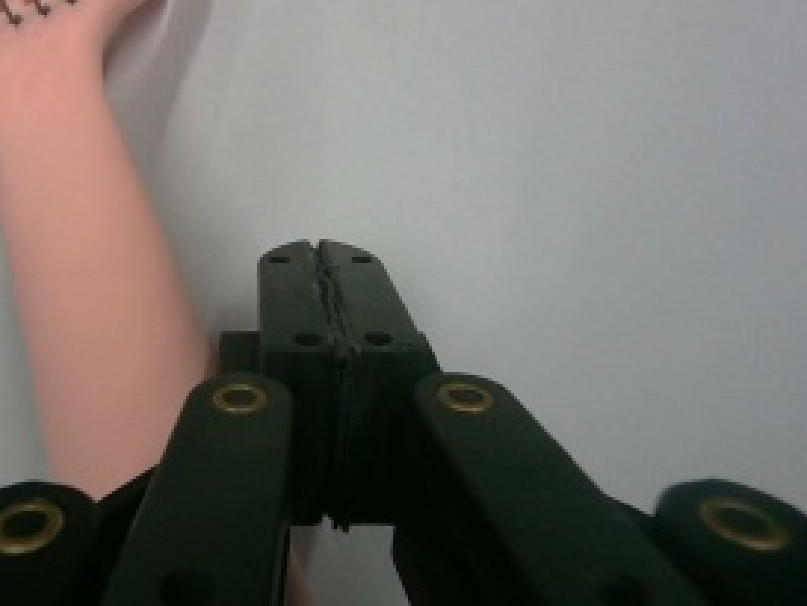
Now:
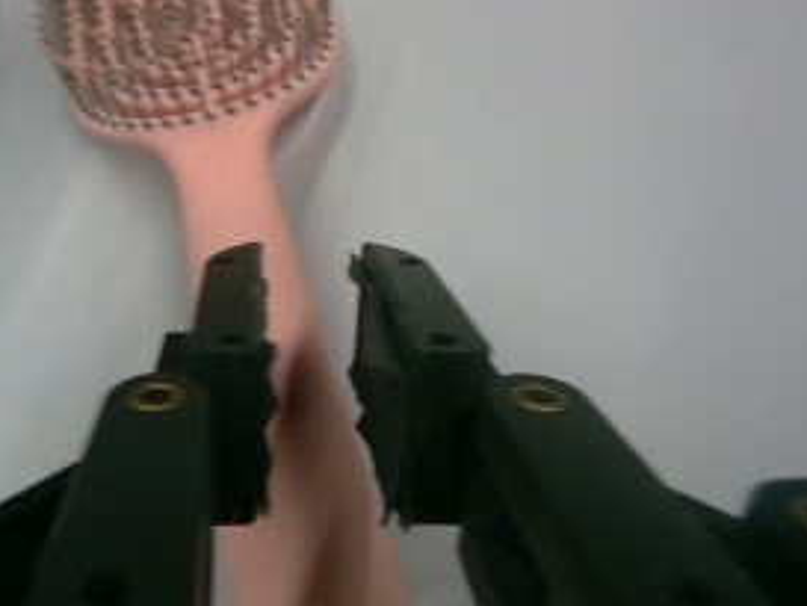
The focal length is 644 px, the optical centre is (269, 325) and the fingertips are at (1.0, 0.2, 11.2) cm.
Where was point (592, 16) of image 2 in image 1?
out of view
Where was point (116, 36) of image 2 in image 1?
out of view
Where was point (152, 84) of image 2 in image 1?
out of view
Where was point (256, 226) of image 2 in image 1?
[92, 172]
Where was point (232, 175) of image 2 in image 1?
[53, 102]
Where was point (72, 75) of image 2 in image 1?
out of view
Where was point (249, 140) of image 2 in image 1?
[73, 51]
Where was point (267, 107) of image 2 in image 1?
[95, 4]
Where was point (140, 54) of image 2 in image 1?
out of view
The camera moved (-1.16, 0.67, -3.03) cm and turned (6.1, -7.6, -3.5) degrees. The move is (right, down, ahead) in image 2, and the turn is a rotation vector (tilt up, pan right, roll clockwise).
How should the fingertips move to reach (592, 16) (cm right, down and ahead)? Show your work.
Same point in image 1: out of view, so can't triangulate
Depth by eye ≈ 16.5 cm
Right of the camera = (x − centre x) × depth / focal length = (592 − 269) × 16.5 / 644 = 8.3 cm
Down from the camera = (y − centre y) × depth / focal length = (16 − 325) × 16.5 / 644 = -7.9 cm
Offset = (right, down, depth) − fingertips = (8.3, -7.9, 16.5) − (1.0, 0.2, 11.2) = (7.3, -8.1, 5.3) cm
Is that point where the fingertips would close? no
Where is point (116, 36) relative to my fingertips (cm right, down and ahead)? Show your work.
Same point in image 1: out of view, so can't triangulate
Depth by eye ≈ 15.2 cm
Right of the camera = (x − centre x) × depth / focal length = (116 − 269) × 15.2 / 644 = -3.6 cm
Down from the camera = (y − centre y) × depth / focal length = (36 − 325) × 15.2 / 644 = -6.8 cm
Offset = (right, down, depth) − fingertips = (-3.6, -6.8, 15.2) − (1.0, 0.2, 11.2) = (-4.6, -7.0, 4.0) cm
Is that point where the fingertips would close? no
